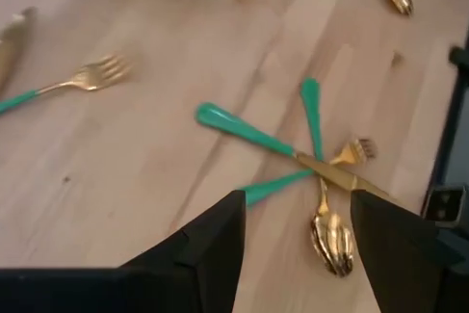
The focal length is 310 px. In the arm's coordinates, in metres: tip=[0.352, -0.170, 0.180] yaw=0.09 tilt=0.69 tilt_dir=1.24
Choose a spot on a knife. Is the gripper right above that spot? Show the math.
Knife: pixel (10, 40)
Going straight down, the gripper lands at: (215, 225)
Offset right in the image ≈ -0.183 m
Offset up in the image ≈ 0.151 m
Image right, in the arm's axes = (cos(yaw), sin(yaw)) = (cos(0.09), sin(0.09)) = (0.996, 0.090)
Image up, in the arm's axes = (-sin(yaw), cos(yaw)) = (-0.090, 0.996)
Move = offset right · image right + offset up · image up = -0.183 · (0.996, 0.090) + 0.151 · (-0.090, 0.996) = (-0.196, 0.134) m
Target = tip + move = (0.352, -0.170) + (-0.196, 0.134) = (0.156, -0.036) m
Distance to move = √((-0.196)² + 0.134²) = 0.237 m
Lined up (within 0.02 m)? 0.237 ≥ 0.02, so no
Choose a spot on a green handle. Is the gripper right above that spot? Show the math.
Green handle: pixel (213, 116)
Going straight down, the gripper lands at: (215, 225)
Offset right in the image ≈ -0.007 m
Offset up in the image ≈ 0.100 m
Image right, in the arm's axes = (cos(yaw), sin(yaw)) = (cos(0.09), sin(0.09)) = (0.996, 0.090)
Image up, in the arm's axes = (-sin(yaw), cos(yaw)) = (-0.090, 0.996)
Move = offset right · image right + offset up · image up = -0.007 · (0.996, 0.090) + 0.100 · (-0.090, 0.996) = (-0.016, 0.099) m
Target = tip + move = (0.352, -0.170) + (-0.016, 0.099) = (0.336, -0.071) m
Distance to move = √((-0.016)² + 0.099²) = 0.100 m
Lined up (within 0.02 m)? 0.100 ≥ 0.02, so no
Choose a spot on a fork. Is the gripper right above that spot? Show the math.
Fork: pixel (104, 72)
Going straight down, the gripper lands at: (215, 225)
Offset right in the image ≈ -0.107 m
Offset up in the image ≈ 0.132 m
Image right, in the arm's axes = (cos(yaw), sin(yaw)) = (cos(0.09), sin(0.09)) = (0.996, 0.090)
Image up, in the arm's axes = (-sin(yaw), cos(yaw)) = (-0.090, 0.996)
Move = offset right · image right + offset up · image up = -0.107 · (0.996, 0.090) + 0.132 · (-0.090, 0.996) = (-0.118, 0.122) m
Target = tip + move = (0.352, -0.170) + (-0.118, 0.122) = (0.234, -0.048) m
Distance to move = √((-0.118)² + 0.122²) = 0.170 m
Lined up (within 0.02 m)? 0.170 ≥ 0.02, so no
